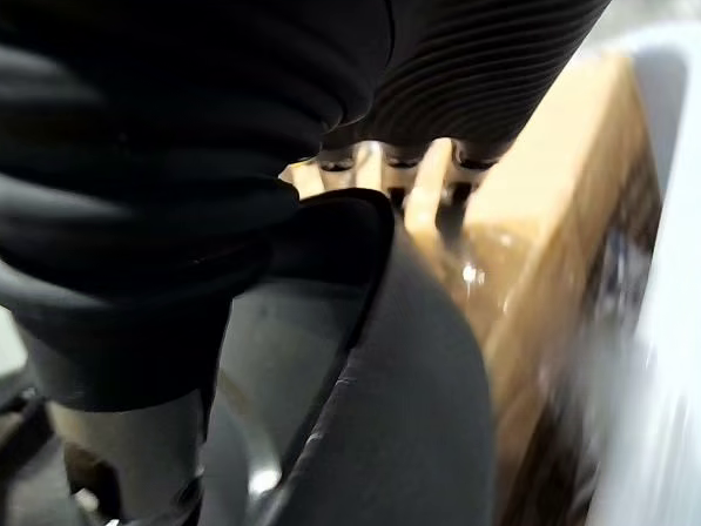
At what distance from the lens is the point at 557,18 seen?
0.067m

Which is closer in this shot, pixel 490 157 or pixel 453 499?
pixel 453 499

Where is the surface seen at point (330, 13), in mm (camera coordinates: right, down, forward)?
(-3, -36, 53)

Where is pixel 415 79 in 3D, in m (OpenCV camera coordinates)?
(0.014, -0.039, 0.077)

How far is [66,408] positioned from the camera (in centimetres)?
5.9

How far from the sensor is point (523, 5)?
64 millimetres

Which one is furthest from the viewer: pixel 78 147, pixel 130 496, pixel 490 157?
pixel 490 157

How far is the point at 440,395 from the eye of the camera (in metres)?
0.074

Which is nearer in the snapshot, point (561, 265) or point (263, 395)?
point (263, 395)

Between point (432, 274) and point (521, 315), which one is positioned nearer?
point (432, 274)

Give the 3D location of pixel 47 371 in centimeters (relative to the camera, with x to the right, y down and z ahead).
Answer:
(-4.8, 1.7, 5.6)

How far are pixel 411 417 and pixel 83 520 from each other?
0.066 metres

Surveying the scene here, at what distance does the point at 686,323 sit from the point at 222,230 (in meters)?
0.110

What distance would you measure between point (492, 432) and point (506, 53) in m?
0.082

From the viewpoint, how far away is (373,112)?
87mm

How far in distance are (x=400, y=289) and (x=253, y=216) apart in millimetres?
33

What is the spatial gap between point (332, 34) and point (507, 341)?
0.099 meters

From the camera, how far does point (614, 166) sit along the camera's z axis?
5.89 inches

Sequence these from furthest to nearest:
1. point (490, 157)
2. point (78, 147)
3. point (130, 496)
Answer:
point (490, 157), point (130, 496), point (78, 147)

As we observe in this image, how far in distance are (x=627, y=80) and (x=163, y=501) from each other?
0.229m

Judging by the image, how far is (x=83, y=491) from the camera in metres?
0.065

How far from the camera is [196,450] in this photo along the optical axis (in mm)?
72

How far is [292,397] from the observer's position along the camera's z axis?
0.272 feet
